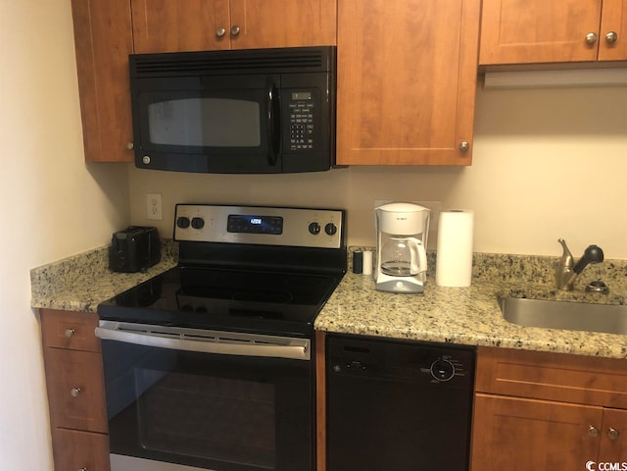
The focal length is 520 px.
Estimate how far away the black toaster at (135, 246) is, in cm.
206.8
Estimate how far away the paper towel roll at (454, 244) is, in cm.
185.1
